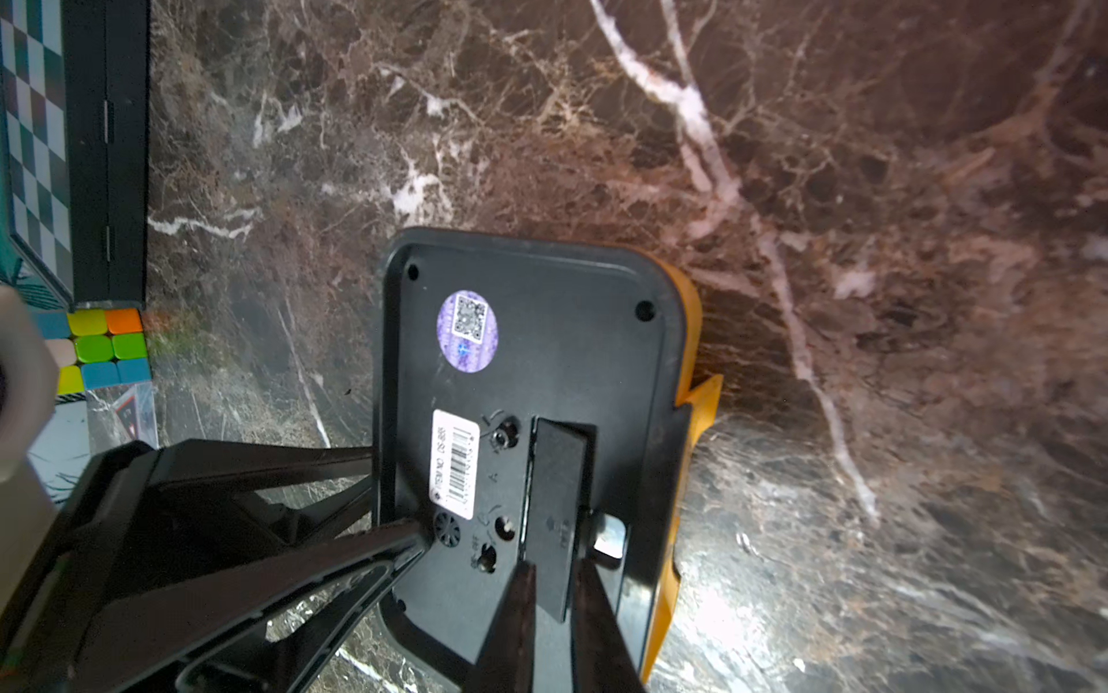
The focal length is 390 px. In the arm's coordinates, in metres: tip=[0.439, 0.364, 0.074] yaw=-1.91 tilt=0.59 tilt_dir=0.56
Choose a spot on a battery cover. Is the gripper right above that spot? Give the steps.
Battery cover: at (560, 480)
Where the gripper would land: (574, 548)
Error right in the picture: about -0.005 m
Error up in the picture: about 0.016 m
Picture right, in the arm's axes = (cos(yaw), sin(yaw)) = (cos(-1.91), sin(-1.91)) = (-0.333, -0.943)
Picture up, in the arm's axes = (-sin(yaw), cos(yaw)) = (0.943, -0.333)
Move = error right * picture right + error up * picture up = -0.005 * (-0.333, -0.943) + 0.016 * (0.943, -0.333) = (0.017, -0.001) m
New position = tip + move = (0.439, 0.364) + (0.017, -0.001) = (0.456, 0.363) m
Distance to move = sqrt(0.017^2 + (-0.001)^2) = 0.017 m
Lined up (within 0.02 m)? 0.017 < 0.02, so yes
